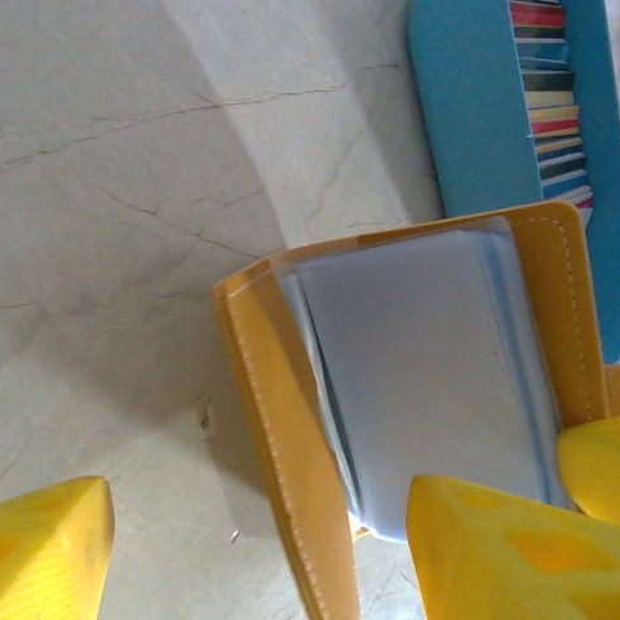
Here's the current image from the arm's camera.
1. Tell me how much farther the gripper must advance to line up with the blue tray at (x=469, y=115).
136 mm
2. Tell me how much farther the gripper must advance to line up with the credit cards at (x=552, y=110).
174 mm
3. Tell me how much farther the gripper must advance to line up with the yellow cover at (x=282, y=415).
20 mm
4. Tell me how much farther the gripper must advance to line up with the pale blue pockets at (x=430, y=375).
37 mm
5. Where is the blue tray at (x=469, y=115) left-right relative to the gripper fingers, and how far?
right 81 mm
6. Measure the sideways offset of the credit cards at (x=552, y=110) from the jaws.
right 133 mm
7. How much should the hand move in the plane perpendicular to the gripper's axis to point right at the pale blue pockets at (x=430, y=375)?
right 42 mm / up 4 mm
8. How much should the hand move in the plane perpendicular to the gripper's axis to point right at the yellow cover at (x=282, y=415)?
right 5 mm / up 5 mm
